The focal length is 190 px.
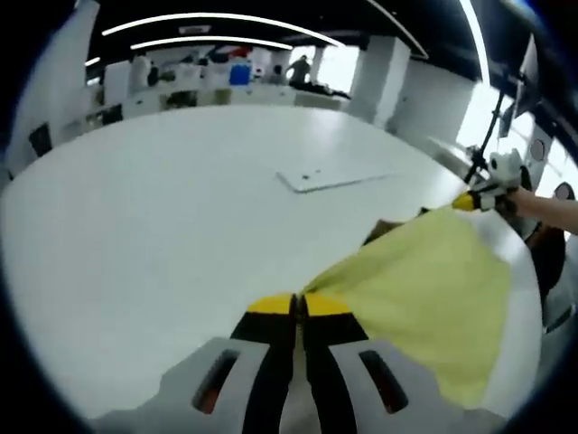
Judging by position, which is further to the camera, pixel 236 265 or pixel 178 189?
pixel 178 189

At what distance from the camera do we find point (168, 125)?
0.395 metres

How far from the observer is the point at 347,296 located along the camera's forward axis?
12.5 cm

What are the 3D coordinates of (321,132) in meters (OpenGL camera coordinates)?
(0.072, 0.227, -0.502)

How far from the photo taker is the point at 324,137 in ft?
1.511

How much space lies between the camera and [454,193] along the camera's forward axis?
0.403 meters

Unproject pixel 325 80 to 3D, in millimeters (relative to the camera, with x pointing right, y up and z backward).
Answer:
(816, 3717, -4382)

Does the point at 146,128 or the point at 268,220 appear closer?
the point at 268,220

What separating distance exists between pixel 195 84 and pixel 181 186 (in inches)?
77.30

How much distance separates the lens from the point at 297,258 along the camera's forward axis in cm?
16.3

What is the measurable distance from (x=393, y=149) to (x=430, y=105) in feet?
14.287

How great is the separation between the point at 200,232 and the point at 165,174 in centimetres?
13.3

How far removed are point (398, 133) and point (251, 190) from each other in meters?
4.596

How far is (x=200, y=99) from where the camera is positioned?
3309 mm

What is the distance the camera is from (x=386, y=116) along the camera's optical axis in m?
3.550

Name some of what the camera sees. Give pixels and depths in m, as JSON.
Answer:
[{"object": "pale yellow-green cloth garment", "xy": [432, 298], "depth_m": 0.130}, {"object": "big round white table", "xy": [153, 217], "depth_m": 0.162}]

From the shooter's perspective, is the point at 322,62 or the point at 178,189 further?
the point at 322,62

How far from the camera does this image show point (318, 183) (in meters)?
0.265
